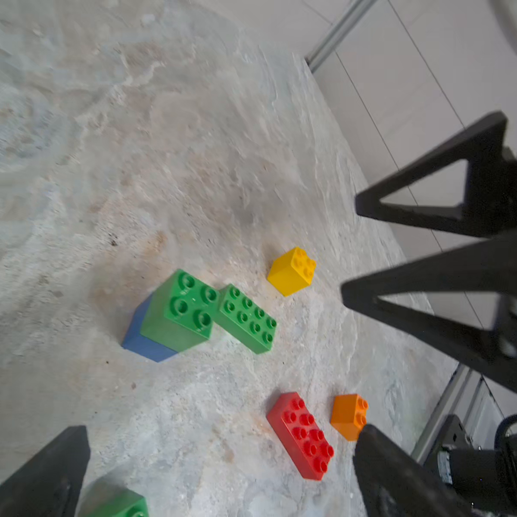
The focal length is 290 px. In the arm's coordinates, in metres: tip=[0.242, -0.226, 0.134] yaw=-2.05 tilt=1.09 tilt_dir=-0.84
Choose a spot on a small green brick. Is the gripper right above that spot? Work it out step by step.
Small green brick: at (176, 325)
Where the gripper would land: (115, 441)
Error right in the image ≈ 0.004 m
Error up in the image ≈ 0.051 m
Image right, in the arm's axes = (cos(yaw), sin(yaw)) = (cos(-2.05), sin(-2.05)) = (-0.461, -0.887)
Image up, in the arm's axes = (-sin(yaw), cos(yaw)) = (0.887, -0.461)
Move = error right · image right + error up · image up = 0.004 · (-0.461, -0.887) + 0.051 · (0.887, -0.461) = (0.043, -0.027) m
Target = tip + move = (0.242, -0.226) + (0.043, -0.027) = (0.285, -0.253) m
Distance to move = √(0.043² + (-0.027)²) = 0.051 m
Lined up (within 0.02 m)? 0.051 ≥ 0.02, so no
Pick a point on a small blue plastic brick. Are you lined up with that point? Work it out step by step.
Small blue plastic brick: at (142, 345)
Where the gripper would land: (115, 441)
Error right in the image ≈ 0.003 m
Error up in the image ≈ 0.052 m
Image right, in the arm's axes = (cos(yaw), sin(yaw)) = (cos(-2.05), sin(-2.05)) = (-0.461, -0.887)
Image up, in the arm's axes = (-sin(yaw), cos(yaw)) = (0.887, -0.461)
Move = error right · image right + error up · image up = 0.003 · (-0.461, -0.887) + 0.052 · (0.887, -0.461) = (0.045, -0.027) m
Target = tip + move = (0.242, -0.226) + (0.045, -0.027) = (0.287, -0.253) m
Distance to move = √(0.045² + (-0.027)²) = 0.052 m
Lined up (within 0.02 m)? 0.052 ≥ 0.02, so no
